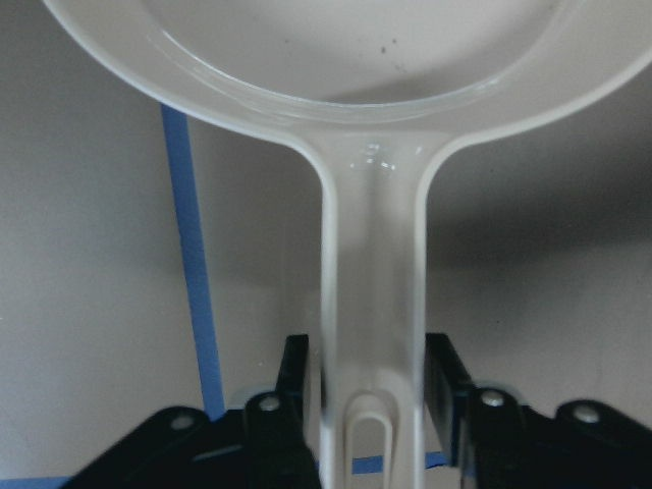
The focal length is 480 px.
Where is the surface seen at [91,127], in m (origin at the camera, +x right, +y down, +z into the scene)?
(-0.099, -0.047, 0.193)

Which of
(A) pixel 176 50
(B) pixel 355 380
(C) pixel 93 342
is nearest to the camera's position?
(B) pixel 355 380

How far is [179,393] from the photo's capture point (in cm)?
22.3

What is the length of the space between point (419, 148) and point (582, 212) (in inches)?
4.34

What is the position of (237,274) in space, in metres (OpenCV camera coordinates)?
(-0.043, 0.014, 0.210)

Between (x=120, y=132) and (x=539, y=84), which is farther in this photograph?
(x=120, y=132)

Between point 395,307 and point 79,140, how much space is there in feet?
0.479

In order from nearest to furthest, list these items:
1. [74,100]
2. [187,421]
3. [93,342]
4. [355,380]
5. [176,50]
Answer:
[187,421]
[355,380]
[176,50]
[74,100]
[93,342]

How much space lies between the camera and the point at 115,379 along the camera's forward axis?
0.220 meters

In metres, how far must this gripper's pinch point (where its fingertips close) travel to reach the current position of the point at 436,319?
0.070

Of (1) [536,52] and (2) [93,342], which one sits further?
(2) [93,342]

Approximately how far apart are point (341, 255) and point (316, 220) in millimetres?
65

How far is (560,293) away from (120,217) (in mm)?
198

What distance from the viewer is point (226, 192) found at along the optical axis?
201 mm

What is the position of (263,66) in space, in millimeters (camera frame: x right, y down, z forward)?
(-26, -65, 176)

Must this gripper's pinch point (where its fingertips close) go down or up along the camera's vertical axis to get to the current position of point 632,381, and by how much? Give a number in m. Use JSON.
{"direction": "down", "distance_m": 0.029}

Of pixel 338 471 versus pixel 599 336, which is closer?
pixel 338 471

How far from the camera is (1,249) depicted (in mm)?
203

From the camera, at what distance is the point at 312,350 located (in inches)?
8.57

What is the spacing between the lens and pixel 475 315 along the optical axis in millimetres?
220

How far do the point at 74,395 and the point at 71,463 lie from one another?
37 millimetres

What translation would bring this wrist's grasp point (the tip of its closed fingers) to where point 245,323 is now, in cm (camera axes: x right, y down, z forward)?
(-5.2, -0.2, 5.7)

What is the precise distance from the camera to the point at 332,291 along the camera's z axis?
0.140 metres

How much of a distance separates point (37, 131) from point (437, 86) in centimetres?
16.0

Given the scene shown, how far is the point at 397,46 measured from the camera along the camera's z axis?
17.7cm

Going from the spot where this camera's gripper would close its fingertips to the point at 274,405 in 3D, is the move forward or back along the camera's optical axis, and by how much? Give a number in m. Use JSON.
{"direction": "back", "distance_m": 0.051}

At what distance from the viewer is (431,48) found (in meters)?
0.177
